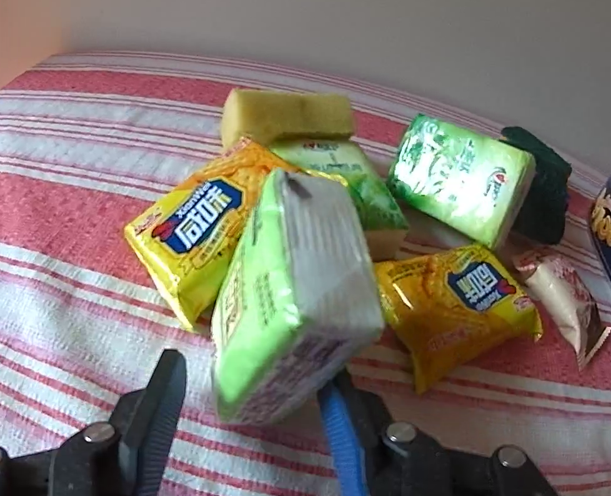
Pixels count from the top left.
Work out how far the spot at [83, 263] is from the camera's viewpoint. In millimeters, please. 151 millimeters
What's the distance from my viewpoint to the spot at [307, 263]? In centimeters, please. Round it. 8 centimeters
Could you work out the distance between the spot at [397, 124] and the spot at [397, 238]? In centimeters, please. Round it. 17 centimeters
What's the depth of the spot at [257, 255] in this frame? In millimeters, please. 94 millimeters
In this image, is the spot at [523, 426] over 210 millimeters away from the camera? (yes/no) no
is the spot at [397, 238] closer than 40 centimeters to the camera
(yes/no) yes
